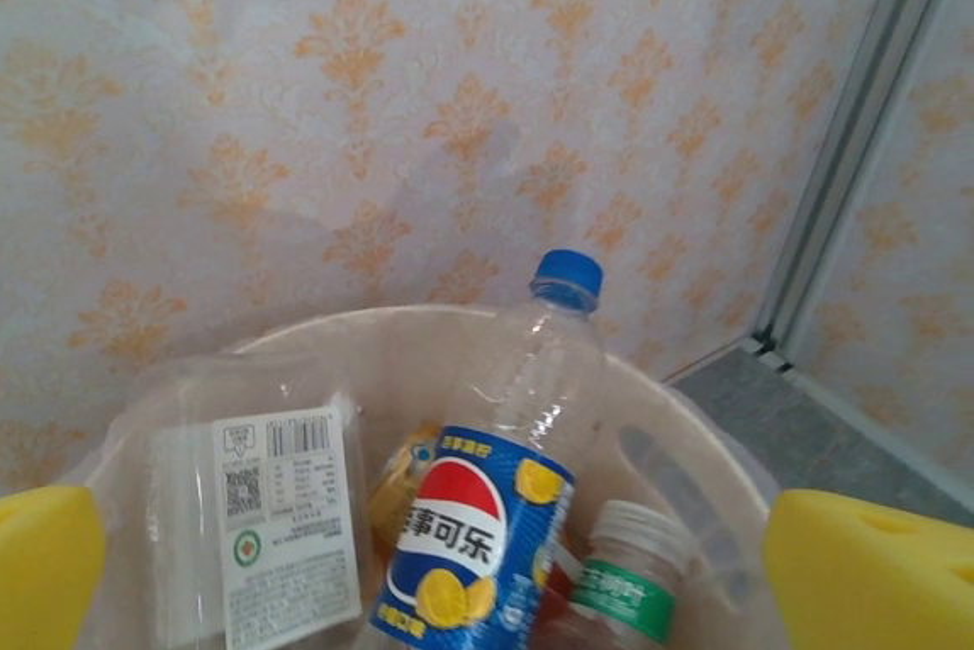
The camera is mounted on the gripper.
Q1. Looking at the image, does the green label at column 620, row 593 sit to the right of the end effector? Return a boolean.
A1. True

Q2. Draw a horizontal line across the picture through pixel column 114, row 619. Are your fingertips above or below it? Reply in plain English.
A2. The fingertips appear above pixel column 114, row 619 in the picture.

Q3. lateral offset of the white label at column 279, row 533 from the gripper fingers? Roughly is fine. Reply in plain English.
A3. Best guess: 6 cm left.

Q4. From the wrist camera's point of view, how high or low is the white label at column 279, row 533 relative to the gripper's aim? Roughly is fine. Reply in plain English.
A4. Moving 13 cm down aligns it.

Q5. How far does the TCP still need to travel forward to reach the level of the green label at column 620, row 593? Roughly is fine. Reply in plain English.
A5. Around 11 cm to go.

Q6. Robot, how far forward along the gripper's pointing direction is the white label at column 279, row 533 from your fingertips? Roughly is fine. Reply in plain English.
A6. About 11 cm, forward only.

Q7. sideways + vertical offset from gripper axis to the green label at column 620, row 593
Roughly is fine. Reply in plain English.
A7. Shift 8 cm right and 16 cm down.

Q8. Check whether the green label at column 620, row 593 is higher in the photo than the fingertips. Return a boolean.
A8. False.

